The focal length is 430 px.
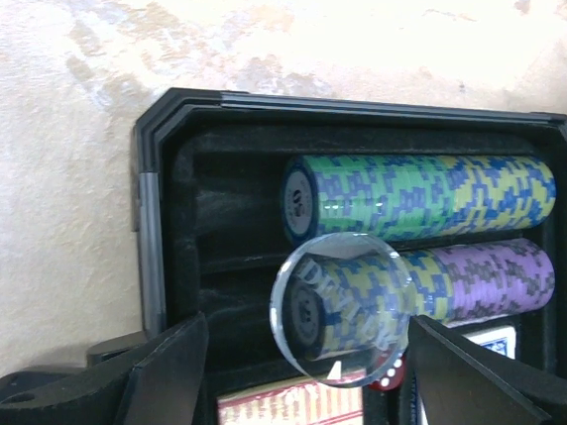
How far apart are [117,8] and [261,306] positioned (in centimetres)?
13.8

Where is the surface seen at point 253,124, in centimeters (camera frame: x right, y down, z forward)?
(-1.1, -3.3, 16.1)

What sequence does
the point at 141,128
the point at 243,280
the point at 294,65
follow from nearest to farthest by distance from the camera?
the point at 141,128 → the point at 243,280 → the point at 294,65

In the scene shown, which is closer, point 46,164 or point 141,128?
point 141,128

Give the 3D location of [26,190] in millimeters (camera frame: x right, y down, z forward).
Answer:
(-97, -8, 170)

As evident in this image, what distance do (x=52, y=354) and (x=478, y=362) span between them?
0.159 metres

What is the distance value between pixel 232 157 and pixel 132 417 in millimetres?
101

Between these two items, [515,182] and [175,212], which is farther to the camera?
[515,182]

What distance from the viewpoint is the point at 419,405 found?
0.697 ft

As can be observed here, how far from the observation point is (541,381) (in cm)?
7.7

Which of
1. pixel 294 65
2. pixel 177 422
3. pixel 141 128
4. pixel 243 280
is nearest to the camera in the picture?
pixel 177 422

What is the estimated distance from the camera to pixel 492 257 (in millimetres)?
204

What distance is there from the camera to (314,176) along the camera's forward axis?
164mm

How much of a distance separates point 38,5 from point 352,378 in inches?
7.22

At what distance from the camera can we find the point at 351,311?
14.2 centimetres

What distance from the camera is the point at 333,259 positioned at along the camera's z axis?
0.138 meters

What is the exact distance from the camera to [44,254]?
0.565 ft

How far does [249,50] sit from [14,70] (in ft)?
0.307

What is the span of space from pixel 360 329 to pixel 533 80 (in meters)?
0.224

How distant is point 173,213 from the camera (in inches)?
5.84

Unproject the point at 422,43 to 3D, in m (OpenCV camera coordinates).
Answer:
(0.078, -0.095, 0.235)

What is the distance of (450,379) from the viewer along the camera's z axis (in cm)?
10.1

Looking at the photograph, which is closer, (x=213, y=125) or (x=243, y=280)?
(x=213, y=125)
